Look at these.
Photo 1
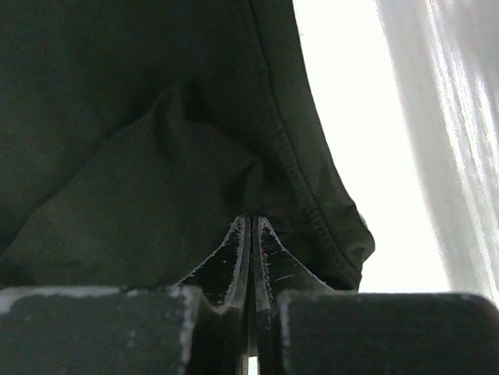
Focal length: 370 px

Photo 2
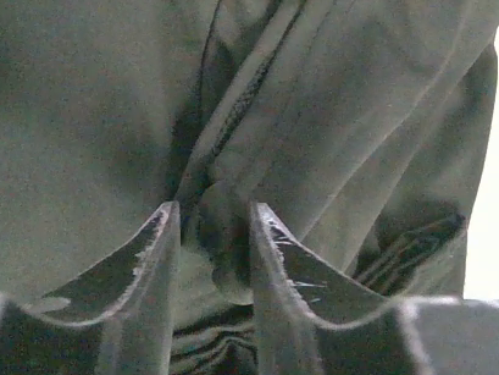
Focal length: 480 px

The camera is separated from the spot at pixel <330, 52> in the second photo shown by 155 mm.
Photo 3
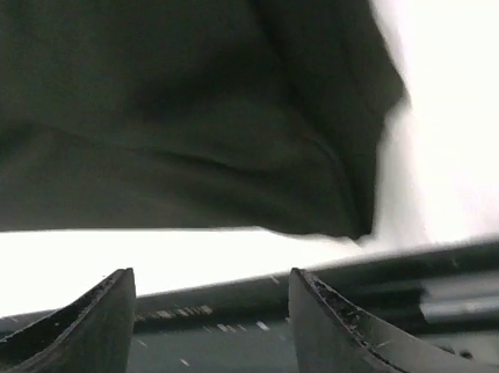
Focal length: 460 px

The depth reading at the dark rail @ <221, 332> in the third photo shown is 320 mm.
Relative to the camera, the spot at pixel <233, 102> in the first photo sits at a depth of 151 mm.
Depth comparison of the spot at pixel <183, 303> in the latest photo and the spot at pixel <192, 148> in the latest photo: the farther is the spot at pixel <183, 303> in the latest photo.
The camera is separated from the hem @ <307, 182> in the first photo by 160 mm.
